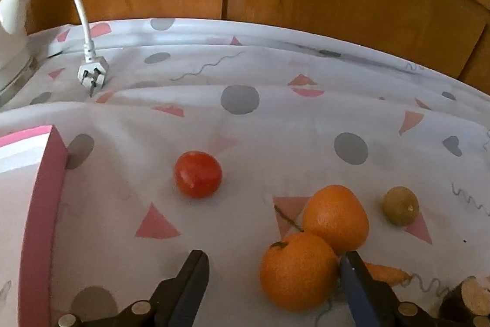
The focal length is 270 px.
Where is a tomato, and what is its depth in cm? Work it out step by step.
Position in the image: (198, 173)
Opposite edges: (173, 175), (222, 175)
Span in the image = 222 - 173 = 49 px
Physical span ≈ 2.9 cm
Distance = focal length × physical span / span in the image = 270 × 2.9 / 49 = 16.0 cm
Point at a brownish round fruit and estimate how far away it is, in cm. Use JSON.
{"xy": [401, 205], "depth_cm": 16.7}
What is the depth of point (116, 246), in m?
0.127
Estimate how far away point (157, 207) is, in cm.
14.8
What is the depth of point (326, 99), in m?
0.212
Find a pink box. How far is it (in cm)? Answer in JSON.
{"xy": [45, 212], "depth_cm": 11.2}
